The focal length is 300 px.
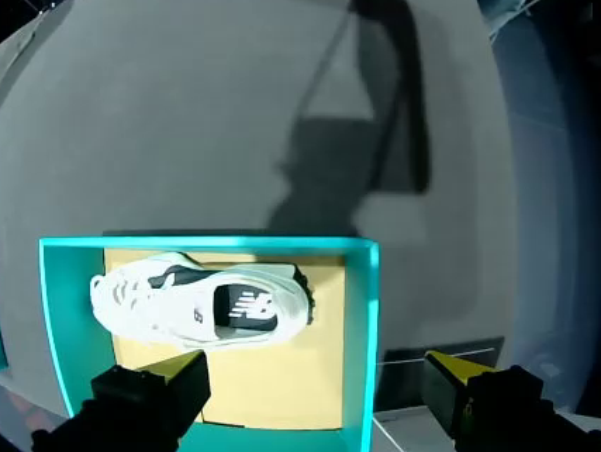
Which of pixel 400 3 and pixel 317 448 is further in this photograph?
pixel 400 3

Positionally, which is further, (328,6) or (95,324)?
(328,6)

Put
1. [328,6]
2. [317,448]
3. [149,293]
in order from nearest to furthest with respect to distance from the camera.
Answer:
[149,293] → [317,448] → [328,6]

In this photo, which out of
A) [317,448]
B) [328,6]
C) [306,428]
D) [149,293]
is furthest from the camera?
[328,6]

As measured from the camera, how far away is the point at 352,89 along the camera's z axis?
39.5cm

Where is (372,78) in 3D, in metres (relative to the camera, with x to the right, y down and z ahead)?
(0.101, -0.222, 0.396)

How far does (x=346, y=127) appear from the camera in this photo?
0.39 meters

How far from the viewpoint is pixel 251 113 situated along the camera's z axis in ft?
1.29

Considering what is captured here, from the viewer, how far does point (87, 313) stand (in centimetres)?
33.0

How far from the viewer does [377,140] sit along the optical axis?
1.286 ft

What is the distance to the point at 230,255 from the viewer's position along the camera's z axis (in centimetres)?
38.1

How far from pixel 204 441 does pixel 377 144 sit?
1.598ft

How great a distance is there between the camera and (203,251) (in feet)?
1.22

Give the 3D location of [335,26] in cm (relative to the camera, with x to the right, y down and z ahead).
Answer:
(4.7, -32.4, 40.0)

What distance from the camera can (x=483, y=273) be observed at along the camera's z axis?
38.4cm

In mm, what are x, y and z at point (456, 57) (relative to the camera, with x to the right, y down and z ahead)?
(256, -297, 399)

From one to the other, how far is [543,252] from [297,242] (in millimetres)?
1308

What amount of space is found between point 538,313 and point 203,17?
58.96 inches

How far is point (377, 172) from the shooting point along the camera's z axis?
0.39m

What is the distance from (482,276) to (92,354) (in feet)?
1.93

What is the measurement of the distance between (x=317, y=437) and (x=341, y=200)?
1.115 feet

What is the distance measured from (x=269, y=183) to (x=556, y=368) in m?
1.57

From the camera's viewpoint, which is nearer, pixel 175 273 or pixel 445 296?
pixel 175 273
